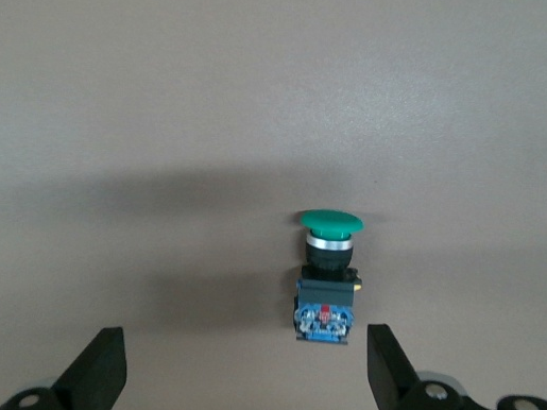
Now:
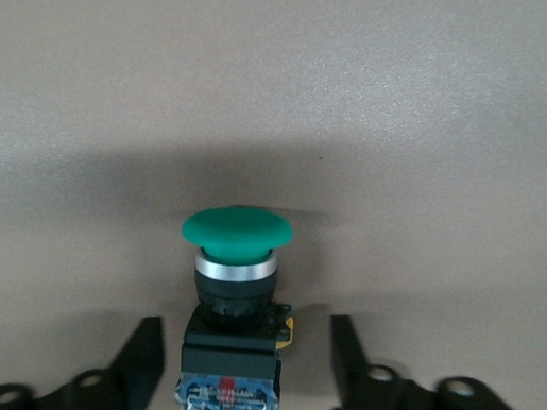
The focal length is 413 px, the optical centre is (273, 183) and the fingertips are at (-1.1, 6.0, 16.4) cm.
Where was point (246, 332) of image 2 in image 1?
[336, 279]
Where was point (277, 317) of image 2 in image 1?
[351, 274]
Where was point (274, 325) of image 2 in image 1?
[350, 278]
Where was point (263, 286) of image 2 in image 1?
[346, 254]
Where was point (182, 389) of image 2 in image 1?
[298, 312]
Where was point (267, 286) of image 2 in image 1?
[348, 254]
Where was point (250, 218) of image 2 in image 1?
[337, 215]
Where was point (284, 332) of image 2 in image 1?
[358, 280]
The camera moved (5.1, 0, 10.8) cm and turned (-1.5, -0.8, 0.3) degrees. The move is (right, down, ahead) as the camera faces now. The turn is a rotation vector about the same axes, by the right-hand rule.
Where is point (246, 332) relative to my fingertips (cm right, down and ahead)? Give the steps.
Same point in image 1: (336, 279)
Lens distortion: small
Without the rotation = (336, 279) rotated by (1.5, 0.8, -0.3) degrees = (342, 268)
Parallax in x = 342 - 246 = 96 px
Pixels from centre = 342 - 273 = 69 px
Depth = (focal length × move right - pixels from centre × move ahead) / parallax = (413 × 5.1 - 69 × 10.8) / 96 = (2106.3 - 745.2) / 96 = 1361.1 / 96 = 14.2 cm
Right of the camera = (x - centre x) × depth / focal length = (246 - 273) × 14.2 / 413 = -0.9 cm
Down from the camera = (y - centre y) × depth / focal length = (332 - 183) × 14.2 / 413 = 5.1 cm
From the fingertips = (right, down, depth) - fingertips = (-0.9, 5.1, 14.2) - (-1.1, 6.0, 16.4) = (0.2, -0.9, -2.2) cm
Is that point where the fingertips would close? maybe
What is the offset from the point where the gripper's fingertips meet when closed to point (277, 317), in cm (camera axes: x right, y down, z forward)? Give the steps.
Same point in image 1: (351, 274)
Lens distortion: small
Without the rotation = (351, 274) rotated by (1.5, 0.8, -0.3) degrees = (357, 263)
Parallax in x = 357 - 277 = 80 px
Pixels from centre = 357 - 273 = 84 px
Depth = (focal length × move right - pixels from centre × move ahead) / parallax = (413 × 5.1 - 84 × 10.8) / 80 = (2106.3 - 907.2) / 80 = 1199.1 / 80 = 15.0 cm
Right of the camera = (x - centre x) × depth / focal length = (277 - 273) × 15.0 / 413 = 0.1 cm
Down from the camera = (y - centre y) × depth / focal length = (317 - 183) × 15.0 / 413 = 4.9 cm
From the fingertips = (right, down, depth) - fingertips = (0.1, 4.9, 15.0) - (-1.1, 6.0, 16.4) = (1.2, -1.1, -1.4) cm
Is that point where the fingertips would close? maybe
